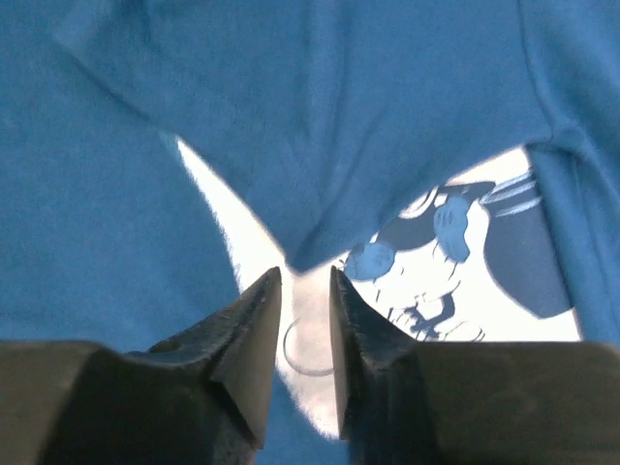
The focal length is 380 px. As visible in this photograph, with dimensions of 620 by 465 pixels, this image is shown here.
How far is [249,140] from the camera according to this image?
0.512 ft

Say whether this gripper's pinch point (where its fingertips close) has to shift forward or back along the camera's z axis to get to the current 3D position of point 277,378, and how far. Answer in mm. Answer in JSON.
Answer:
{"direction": "forward", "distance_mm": 30}

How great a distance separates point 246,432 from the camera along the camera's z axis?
86 millimetres

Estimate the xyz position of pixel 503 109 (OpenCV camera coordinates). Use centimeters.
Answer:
(7.7, -5.0, 15.7)

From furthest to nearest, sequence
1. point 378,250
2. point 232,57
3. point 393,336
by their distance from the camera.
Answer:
point 378,250 → point 232,57 → point 393,336

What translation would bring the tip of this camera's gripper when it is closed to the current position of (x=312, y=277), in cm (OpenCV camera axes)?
(0.3, 0.3, 2.4)

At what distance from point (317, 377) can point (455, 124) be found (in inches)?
5.13

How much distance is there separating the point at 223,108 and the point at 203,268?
0.068 metres

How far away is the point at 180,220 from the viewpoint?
16.2 centimetres

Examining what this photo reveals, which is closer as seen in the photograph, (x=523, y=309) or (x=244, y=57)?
(x=244, y=57)

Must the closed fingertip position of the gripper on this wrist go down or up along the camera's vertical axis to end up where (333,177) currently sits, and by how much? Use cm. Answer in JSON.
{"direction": "up", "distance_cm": 4.1}

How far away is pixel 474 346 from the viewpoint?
34 millimetres

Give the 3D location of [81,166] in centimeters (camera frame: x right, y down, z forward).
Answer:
(-9.6, -2.6, 15.4)

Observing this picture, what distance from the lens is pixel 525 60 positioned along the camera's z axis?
0.157 metres

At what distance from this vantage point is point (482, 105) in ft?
0.516

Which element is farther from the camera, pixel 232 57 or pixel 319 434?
pixel 319 434

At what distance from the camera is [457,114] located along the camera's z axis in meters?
0.157

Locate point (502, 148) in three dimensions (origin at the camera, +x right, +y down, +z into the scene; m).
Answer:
(0.076, -0.034, 0.157)

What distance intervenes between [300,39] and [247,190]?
64 mm

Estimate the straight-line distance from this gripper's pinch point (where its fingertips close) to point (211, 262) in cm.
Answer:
4.5

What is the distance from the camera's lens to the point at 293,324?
0.176m

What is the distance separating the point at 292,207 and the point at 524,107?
0.348 ft

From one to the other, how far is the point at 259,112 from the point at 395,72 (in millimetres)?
58

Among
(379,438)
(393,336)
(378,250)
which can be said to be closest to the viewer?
(379,438)

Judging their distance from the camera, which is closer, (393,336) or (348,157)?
(393,336)

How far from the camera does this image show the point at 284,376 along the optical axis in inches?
7.08
